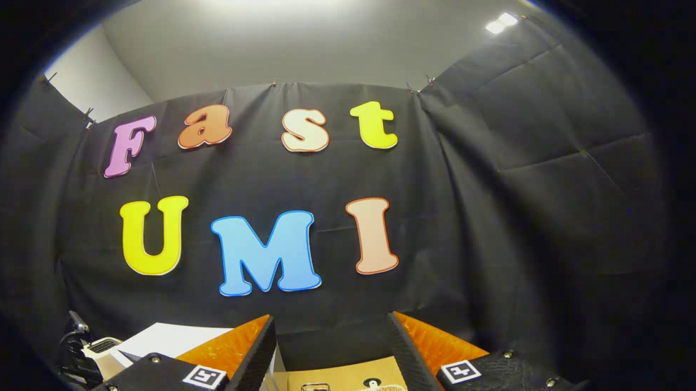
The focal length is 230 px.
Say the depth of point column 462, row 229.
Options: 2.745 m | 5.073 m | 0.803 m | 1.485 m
0.803 m

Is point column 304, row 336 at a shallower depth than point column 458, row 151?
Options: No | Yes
Yes

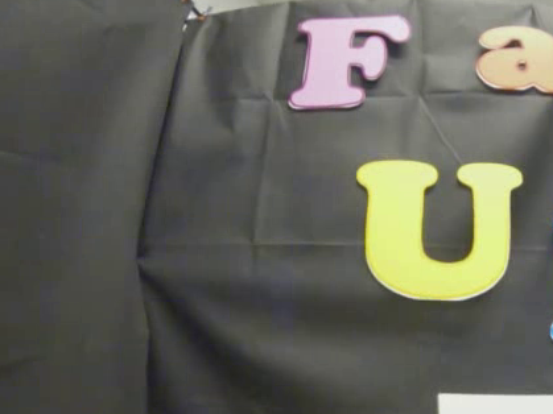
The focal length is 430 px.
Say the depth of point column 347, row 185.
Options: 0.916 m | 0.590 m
0.916 m

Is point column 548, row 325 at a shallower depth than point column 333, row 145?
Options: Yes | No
Yes

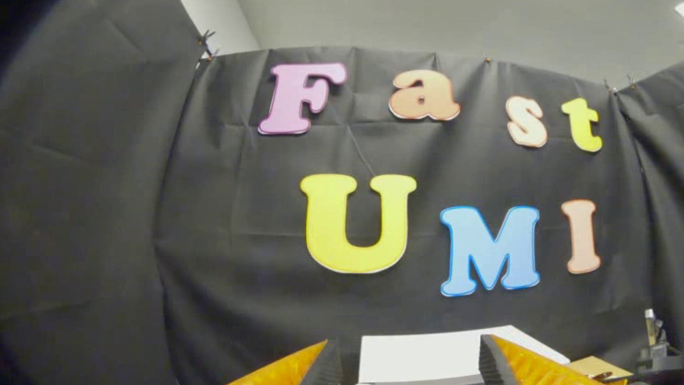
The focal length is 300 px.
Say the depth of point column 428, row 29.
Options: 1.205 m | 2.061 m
2.061 m

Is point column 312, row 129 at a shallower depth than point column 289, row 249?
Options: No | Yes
No

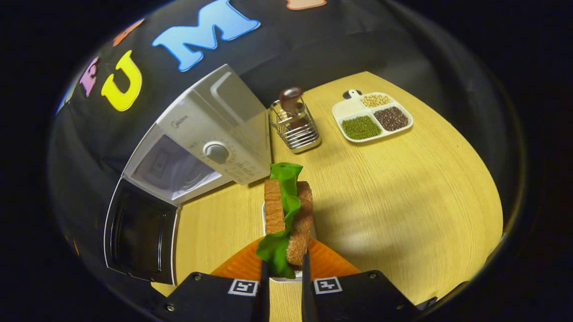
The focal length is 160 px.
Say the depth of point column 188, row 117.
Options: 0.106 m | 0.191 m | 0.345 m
0.191 m

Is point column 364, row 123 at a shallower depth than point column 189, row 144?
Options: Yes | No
No

